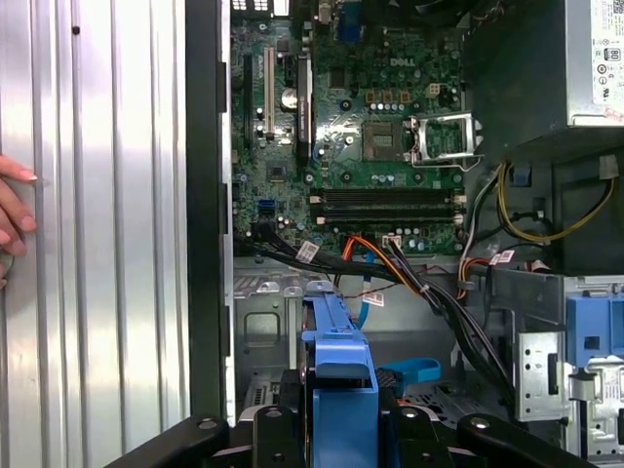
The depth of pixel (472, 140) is 38.8 cm.
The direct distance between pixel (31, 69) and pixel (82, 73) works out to 5.0 cm.
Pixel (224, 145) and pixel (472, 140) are 26.4 cm apart.
